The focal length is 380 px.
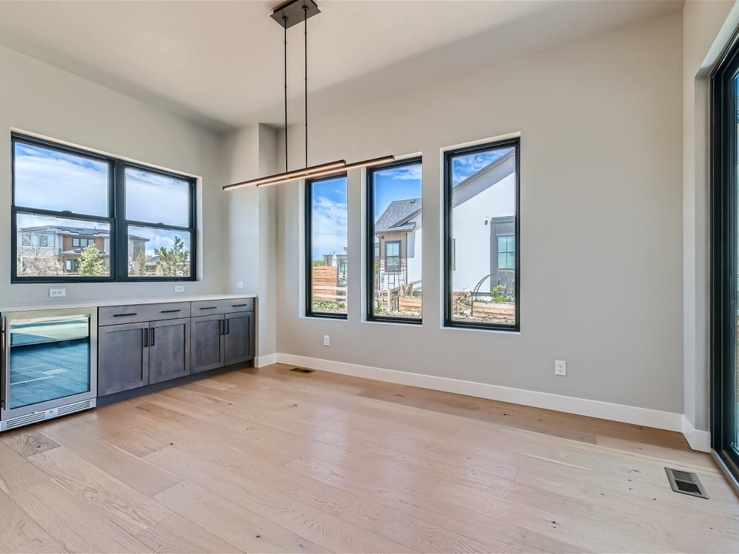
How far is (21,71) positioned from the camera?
322 centimetres

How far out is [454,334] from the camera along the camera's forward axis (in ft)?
12.5

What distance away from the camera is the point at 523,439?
8.97 feet

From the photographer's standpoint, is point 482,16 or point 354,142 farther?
point 354,142

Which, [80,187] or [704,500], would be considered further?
[80,187]

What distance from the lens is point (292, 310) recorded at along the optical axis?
490 cm

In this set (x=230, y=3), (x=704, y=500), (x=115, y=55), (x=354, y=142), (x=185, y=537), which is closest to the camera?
(x=185, y=537)

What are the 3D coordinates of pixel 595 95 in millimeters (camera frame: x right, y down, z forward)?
(1843, -1485, 3190)

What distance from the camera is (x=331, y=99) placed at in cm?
425

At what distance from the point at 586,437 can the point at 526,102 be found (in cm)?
280

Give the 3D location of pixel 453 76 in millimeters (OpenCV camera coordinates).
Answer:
(832, -1996, 3805)

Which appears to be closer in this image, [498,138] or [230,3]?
[230,3]

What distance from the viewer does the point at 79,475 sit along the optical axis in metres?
2.13

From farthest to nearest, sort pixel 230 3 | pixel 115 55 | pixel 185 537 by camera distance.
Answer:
pixel 115 55
pixel 230 3
pixel 185 537

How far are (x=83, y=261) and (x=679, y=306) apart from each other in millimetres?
5311

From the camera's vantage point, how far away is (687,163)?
2.78 meters

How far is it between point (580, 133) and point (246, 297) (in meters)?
3.88

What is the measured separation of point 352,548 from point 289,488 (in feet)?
1.89

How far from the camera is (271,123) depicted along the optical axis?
4.82 meters

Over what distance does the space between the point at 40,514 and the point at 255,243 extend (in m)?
3.39

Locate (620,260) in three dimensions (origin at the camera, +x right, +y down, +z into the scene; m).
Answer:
(1.99, -0.13, 3.11)

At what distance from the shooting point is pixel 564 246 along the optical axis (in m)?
3.30

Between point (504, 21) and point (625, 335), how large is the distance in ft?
8.64
